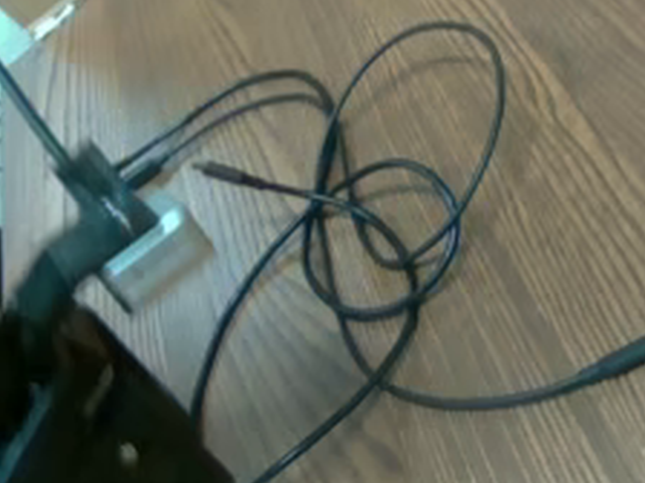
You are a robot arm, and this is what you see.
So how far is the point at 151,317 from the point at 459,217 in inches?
8.8 inches.
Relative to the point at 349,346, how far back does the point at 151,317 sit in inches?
4.3 inches.
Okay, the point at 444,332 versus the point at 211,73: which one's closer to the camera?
The point at 444,332.
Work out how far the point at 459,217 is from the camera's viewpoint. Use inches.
19.6 inches.
